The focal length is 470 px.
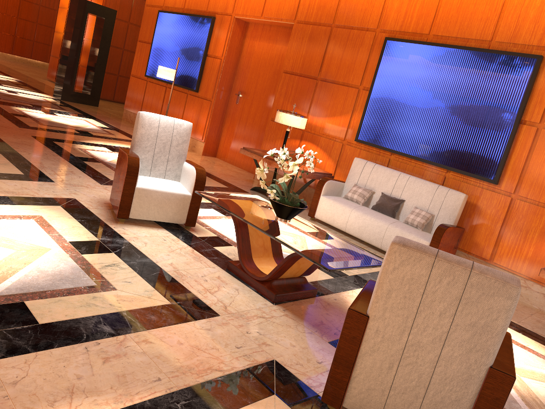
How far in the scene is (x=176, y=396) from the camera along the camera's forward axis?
7.05 feet

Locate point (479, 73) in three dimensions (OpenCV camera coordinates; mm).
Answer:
(2411, -1307, 5486)

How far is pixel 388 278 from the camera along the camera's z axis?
2.09 meters

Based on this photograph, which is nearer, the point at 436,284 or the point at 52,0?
the point at 436,284

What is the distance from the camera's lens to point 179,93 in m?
9.66

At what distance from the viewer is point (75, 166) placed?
5729 millimetres

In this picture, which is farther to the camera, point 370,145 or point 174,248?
point 370,145

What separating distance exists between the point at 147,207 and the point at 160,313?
159cm

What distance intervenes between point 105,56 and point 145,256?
9.91m

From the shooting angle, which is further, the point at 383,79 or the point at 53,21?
the point at 53,21

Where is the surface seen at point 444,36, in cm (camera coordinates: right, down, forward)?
(214, -186, 588)

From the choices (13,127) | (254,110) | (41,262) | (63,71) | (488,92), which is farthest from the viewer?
(63,71)

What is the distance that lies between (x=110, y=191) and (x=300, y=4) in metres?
4.41

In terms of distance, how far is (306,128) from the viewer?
7.30 meters

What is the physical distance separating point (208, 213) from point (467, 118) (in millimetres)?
3215

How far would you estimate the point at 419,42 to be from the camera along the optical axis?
6.02 meters

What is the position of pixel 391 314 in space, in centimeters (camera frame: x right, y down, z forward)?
(53, 58, 211)

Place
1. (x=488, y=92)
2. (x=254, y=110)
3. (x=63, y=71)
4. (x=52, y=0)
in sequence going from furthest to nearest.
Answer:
(x=52, y=0)
(x=63, y=71)
(x=254, y=110)
(x=488, y=92)

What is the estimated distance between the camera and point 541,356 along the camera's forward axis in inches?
149

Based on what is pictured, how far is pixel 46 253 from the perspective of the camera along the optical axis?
321cm

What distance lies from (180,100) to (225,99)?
112 cm

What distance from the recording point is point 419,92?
236 inches

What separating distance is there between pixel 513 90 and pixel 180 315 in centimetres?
439
